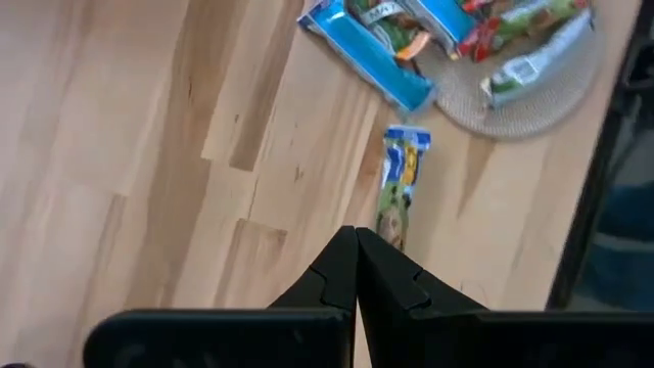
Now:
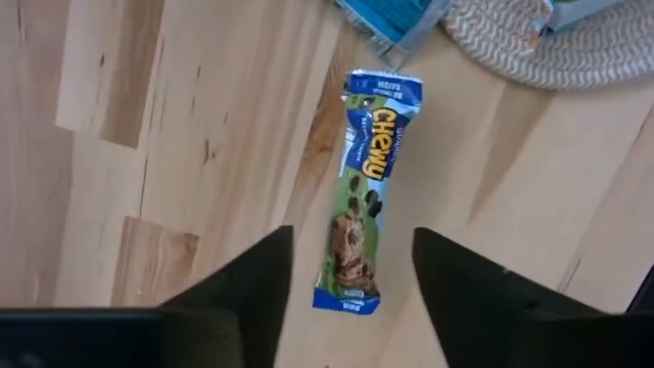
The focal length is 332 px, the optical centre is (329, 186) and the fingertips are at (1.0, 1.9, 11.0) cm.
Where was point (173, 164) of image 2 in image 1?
[274, 182]
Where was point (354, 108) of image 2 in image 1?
[391, 147]
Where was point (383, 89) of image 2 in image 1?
[407, 136]
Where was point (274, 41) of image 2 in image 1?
[342, 109]
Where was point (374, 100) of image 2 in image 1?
[403, 142]
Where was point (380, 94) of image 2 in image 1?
[406, 139]
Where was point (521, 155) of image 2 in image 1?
[483, 176]
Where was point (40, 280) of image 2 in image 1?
[170, 267]
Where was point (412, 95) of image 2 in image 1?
[424, 139]
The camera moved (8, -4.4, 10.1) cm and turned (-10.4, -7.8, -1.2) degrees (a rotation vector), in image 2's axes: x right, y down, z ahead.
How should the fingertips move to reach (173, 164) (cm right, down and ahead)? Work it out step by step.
Match in image 1: (274, 182)
Lens distortion: small
Without the rotation = (274, 182) rotated by (10.4, 7.8, 1.2) degrees = (320, 121)
Disparity in x = 320 - 173 = 147 px
Pixels from centre = 320 - 329 = -9 px
Depth = (focal length × move right - pixels from centre × move ahead) / disparity = (332 × 8 - (-9) × 10.1) / 147 = (2656 - (-90.9)) / 147 = 2746.9 / 147 = 18.7 cm
Right of the camera = (x - centre x) × depth / focal length = (173 - 329) × 18.7 / 332 = -8.8 cm
Down from the camera = (y - centre y) × depth / focal length = (164 - 186) × 18.7 / 332 = -1.2 cm
From the fingertips = (right, down, depth) - fingertips = (-8.8, -1.2, 18.7) - (1.0, 1.9, 11.0) = (-9.8, -3.1, 7.7) cm
If I closed now, would that point be between the fingertips? no
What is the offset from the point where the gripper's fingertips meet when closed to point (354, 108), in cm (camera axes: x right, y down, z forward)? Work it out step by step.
Match in image 1: (391, 147)
Lens distortion: small
Without the rotation = (391, 147) rotated by (10.4, 7.8, 1.2) degrees = (444, 83)
Disparity in x = 444 - 354 = 90 px
Pixels from centre = 444 - 329 = 115 px
Depth = (focal length × move right - pixels from centre × move ahead) / disparity = (332 × 8 - 115 × 10.1) / 90 = (2656 - 1161.5) / 90 = 1494.5 / 90 = 16.6 cm
Right of the camera = (x - centre x) × depth / focal length = (354 - 329) × 16.6 / 332 = 1.3 cm
Down from the camera = (y - centre y) × depth / focal length = (108 - 186) × 16.6 / 332 = -3.9 cm
From the fingertips = (right, down, depth) - fingertips = (1.3, -3.9, 16.6) - (1.0, 1.9, 11.0) = (0.3, -5.8, 5.6) cm
If I closed now, would that point be between the fingertips? no
